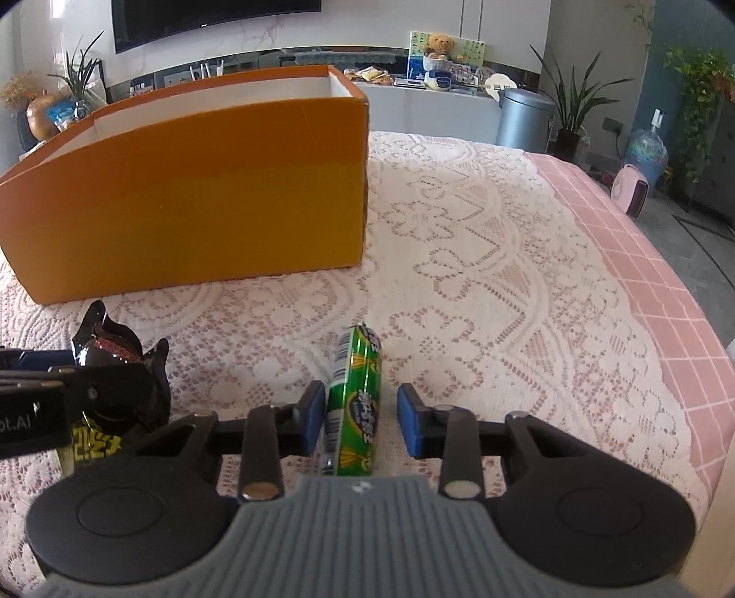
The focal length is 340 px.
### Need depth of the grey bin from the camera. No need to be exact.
The grey bin sits 47 inches from the camera.

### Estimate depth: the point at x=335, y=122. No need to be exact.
The camera's distance to the point at x=335, y=122 comes out to 6 inches.

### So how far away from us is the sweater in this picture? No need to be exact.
I'd need a view that shows the sweater, and this one doesn't.

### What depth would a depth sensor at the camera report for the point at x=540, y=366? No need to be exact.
Looking through the camera, the point at x=540, y=366 is about 7 inches away.

